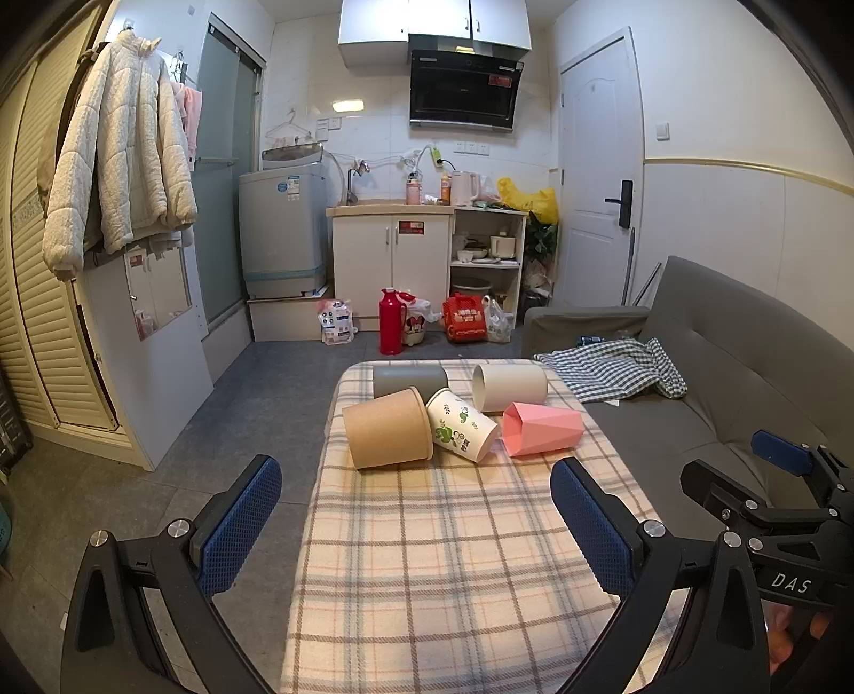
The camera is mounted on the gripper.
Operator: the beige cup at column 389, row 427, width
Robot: 89 mm
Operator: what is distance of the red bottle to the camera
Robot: Looks like 1713 mm.
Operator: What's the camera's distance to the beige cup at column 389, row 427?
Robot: 346 mm, roughly.
